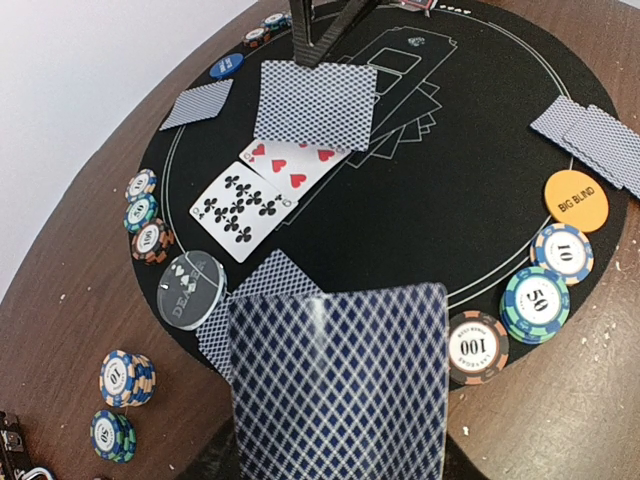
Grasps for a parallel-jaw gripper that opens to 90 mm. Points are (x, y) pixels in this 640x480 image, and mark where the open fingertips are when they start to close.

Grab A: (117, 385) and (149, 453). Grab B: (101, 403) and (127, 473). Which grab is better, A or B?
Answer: B

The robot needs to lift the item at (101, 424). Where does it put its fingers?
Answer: [[89, 414], [150, 455]]

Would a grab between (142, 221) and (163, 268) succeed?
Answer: No

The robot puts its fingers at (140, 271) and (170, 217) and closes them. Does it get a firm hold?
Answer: Yes

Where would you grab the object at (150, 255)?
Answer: [[139, 274], [175, 216]]

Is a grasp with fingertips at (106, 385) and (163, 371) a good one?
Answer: Yes

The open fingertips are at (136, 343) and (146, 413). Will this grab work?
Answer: Yes

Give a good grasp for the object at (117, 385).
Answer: [[129, 421], [137, 341]]

